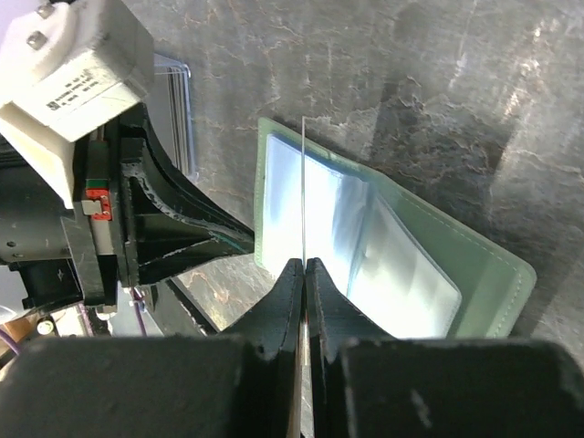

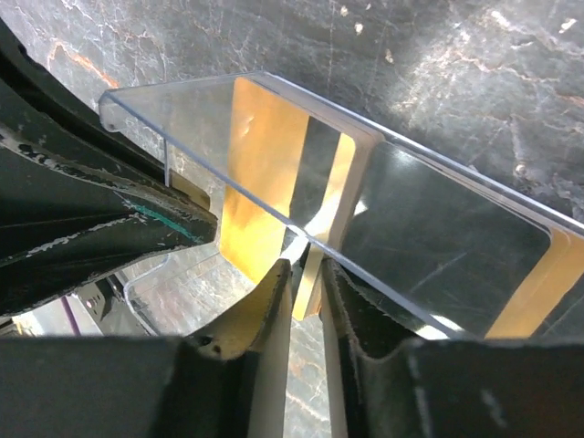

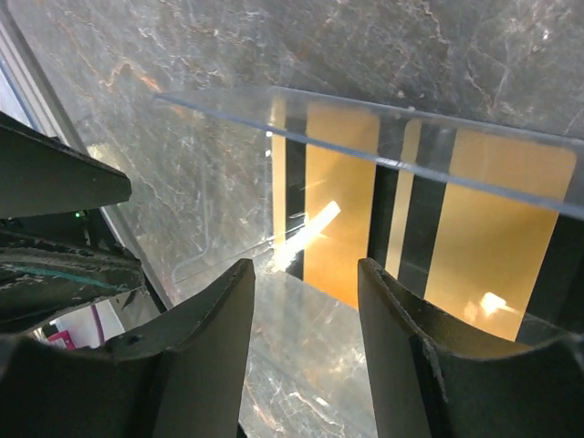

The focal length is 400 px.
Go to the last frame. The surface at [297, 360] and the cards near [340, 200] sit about twelve centimetres from each other.
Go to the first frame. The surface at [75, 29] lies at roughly thirteen centimetres from the camera.
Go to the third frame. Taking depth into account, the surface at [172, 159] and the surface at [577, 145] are twenty-four centimetres apart.
